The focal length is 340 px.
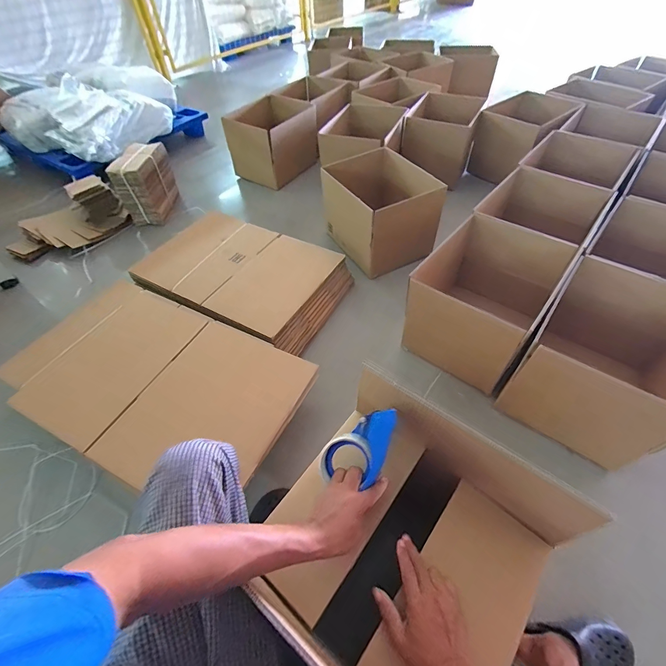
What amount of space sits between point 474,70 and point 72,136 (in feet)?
7.172

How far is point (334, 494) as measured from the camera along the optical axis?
0.497m

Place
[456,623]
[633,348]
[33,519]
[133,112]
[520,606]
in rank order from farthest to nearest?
[133,112] > [633,348] > [33,519] > [520,606] > [456,623]

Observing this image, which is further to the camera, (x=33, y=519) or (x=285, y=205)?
(x=285, y=205)

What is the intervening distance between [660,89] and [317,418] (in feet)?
7.316

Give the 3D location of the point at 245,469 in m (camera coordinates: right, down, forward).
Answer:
(-0.198, 0.310, 0.770)

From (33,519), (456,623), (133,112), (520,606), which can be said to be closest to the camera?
(456,623)

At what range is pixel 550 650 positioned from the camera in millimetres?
599

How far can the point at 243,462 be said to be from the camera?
78.5 centimetres

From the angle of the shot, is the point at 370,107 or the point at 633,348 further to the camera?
the point at 370,107

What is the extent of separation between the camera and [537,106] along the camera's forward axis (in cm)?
159.8

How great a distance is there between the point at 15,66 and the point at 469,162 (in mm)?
2387

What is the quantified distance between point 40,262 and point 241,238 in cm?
81.9

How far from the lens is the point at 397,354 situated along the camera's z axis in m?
1.124

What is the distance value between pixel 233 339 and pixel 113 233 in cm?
92.7

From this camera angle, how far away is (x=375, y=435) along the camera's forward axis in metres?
0.524

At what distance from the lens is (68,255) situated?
1386 mm

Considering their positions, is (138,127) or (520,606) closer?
(520,606)

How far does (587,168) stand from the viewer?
137.8 centimetres

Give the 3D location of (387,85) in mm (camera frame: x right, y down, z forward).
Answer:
(310, -1402, 1921)

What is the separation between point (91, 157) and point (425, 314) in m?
1.677

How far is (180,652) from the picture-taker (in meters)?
0.385

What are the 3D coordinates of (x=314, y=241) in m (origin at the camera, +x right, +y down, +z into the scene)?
(-0.087, -0.438, 1.631)
